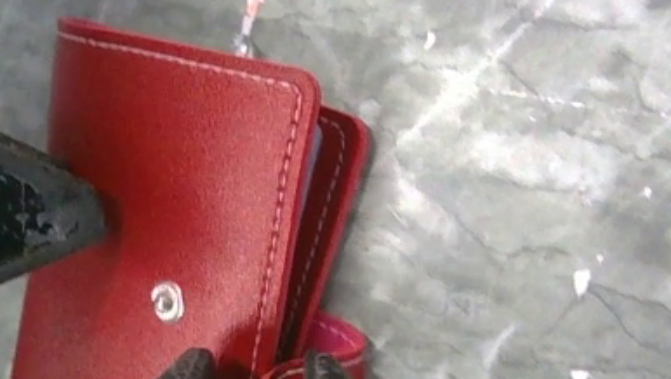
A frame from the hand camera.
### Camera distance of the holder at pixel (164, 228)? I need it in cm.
Approximately 15.5 cm

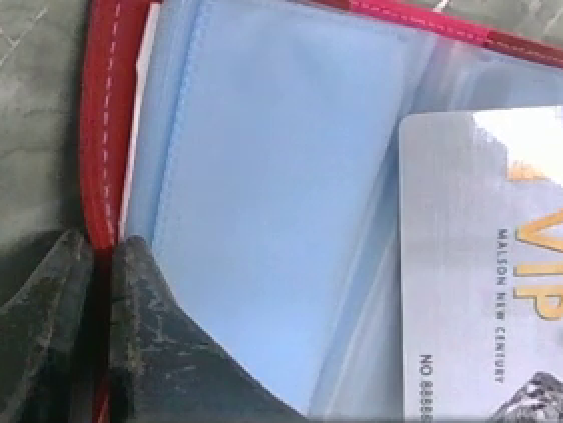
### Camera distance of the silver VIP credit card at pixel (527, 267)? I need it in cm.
Approximately 20.1 cm

